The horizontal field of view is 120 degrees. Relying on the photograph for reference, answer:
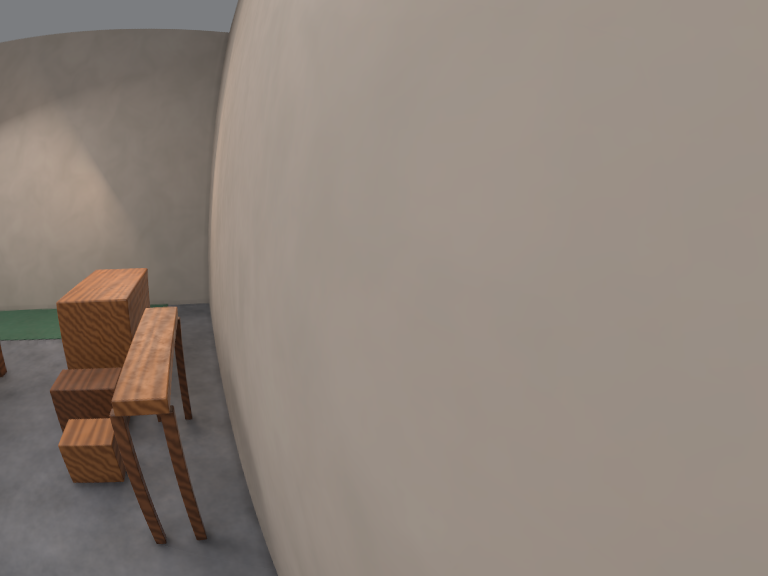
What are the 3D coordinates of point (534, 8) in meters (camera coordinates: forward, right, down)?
(0.095, 0.053, -0.098)

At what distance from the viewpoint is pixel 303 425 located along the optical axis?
14.43 inches

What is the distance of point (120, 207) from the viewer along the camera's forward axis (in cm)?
291.0

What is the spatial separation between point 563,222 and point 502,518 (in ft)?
0.369

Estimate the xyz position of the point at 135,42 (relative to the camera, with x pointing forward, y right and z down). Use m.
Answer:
(2.505, -2.494, -2.464)

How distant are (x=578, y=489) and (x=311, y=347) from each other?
0.262 meters

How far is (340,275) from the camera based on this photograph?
25.3 cm

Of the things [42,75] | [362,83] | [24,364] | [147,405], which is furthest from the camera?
[42,75]

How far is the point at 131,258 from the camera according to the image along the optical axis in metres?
3.079

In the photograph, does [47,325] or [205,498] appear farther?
[47,325]

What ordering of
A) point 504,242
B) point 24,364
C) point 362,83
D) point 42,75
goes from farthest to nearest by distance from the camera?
point 42,75 → point 24,364 → point 362,83 → point 504,242

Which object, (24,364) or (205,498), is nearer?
(205,498)

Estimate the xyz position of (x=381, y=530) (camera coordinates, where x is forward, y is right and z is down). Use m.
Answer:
(0.214, -0.002, 0.166)

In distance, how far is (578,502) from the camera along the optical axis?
91mm

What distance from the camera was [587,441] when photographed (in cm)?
9.1

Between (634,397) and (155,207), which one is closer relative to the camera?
(634,397)

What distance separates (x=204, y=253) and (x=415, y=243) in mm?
3782

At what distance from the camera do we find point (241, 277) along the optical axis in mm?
779

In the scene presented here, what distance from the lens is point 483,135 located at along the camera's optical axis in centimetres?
12.6

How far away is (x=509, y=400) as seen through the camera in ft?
0.396

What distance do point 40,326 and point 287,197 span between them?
11.656 feet

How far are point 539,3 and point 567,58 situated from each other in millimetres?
28

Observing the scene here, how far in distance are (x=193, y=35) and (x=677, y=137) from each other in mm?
4231
